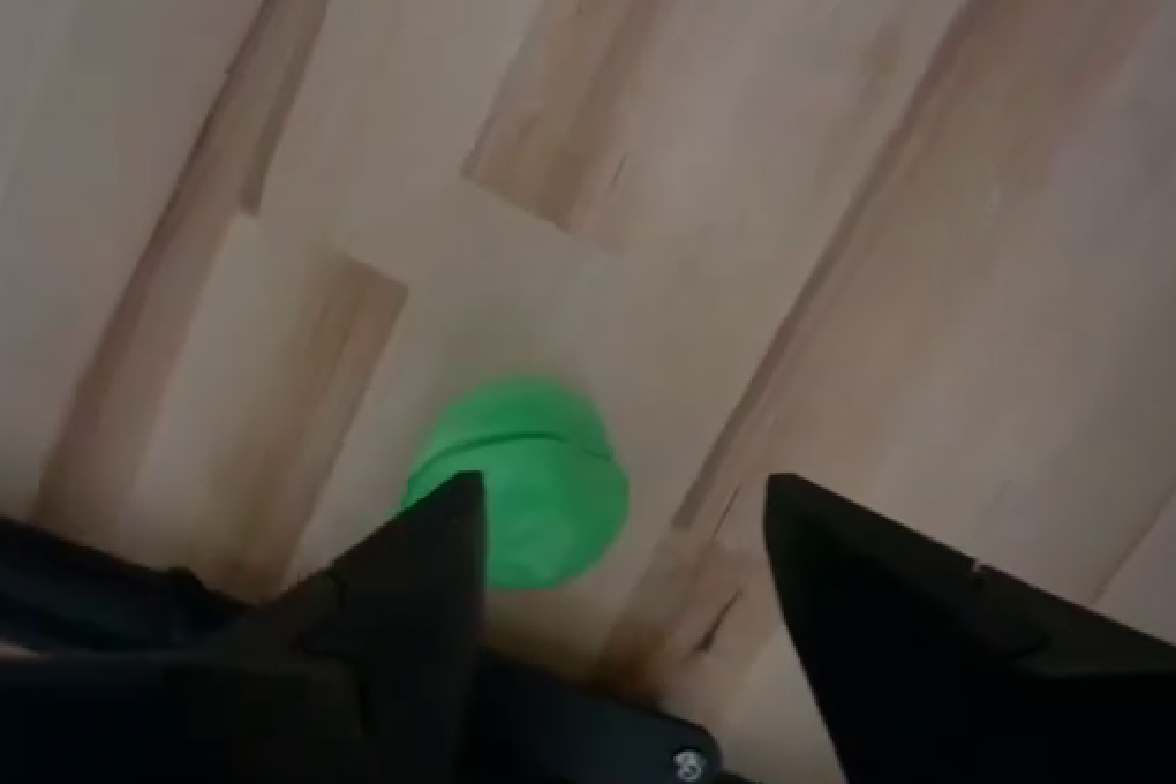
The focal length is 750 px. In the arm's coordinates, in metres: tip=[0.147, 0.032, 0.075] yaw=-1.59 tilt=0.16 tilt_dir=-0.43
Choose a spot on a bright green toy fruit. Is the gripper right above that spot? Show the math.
Bright green toy fruit: pixel (522, 434)
Spot straight below the gripper: (586, 411)
Error right in the picture ≈ -0.015 m
Error up in the picture ≈ 0.000 m
Picture right, in the arm's axes = (cos(yaw), sin(yaw)) = (cos(-1.59), sin(-1.59)) = (-0.019, -1.000)
Picture up, in the arm's axes = (-sin(yaw), cos(yaw)) = (1.000, -0.019)
Move = error right × picture right + error up × picture up = -0.015 × (-0.019, -1.000) + 0.000 × (1.000, -0.019) = (0.000, 0.015) m
New position = tip + move = (0.147, 0.032) + (0.000, 0.015) = (0.147, 0.047) m
Distance to move = √(0.000² + 0.015²) = 0.015 m
Lined up (within 0.02 m)? 0.015 < 0.02, so yes
